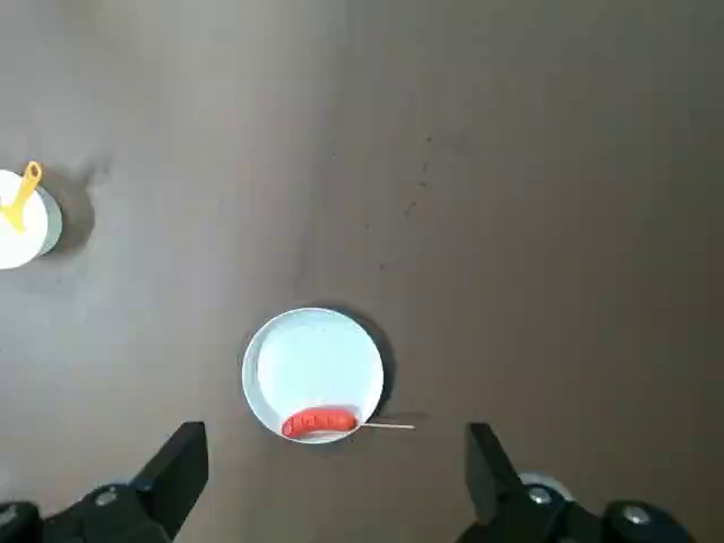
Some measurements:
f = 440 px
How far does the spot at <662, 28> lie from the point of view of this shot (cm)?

53.8 centimeters

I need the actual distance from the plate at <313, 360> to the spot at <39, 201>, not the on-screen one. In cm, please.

38.8 centimeters

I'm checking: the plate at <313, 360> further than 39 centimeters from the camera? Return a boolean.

true

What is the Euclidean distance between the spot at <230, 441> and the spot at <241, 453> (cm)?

2.2 centimeters

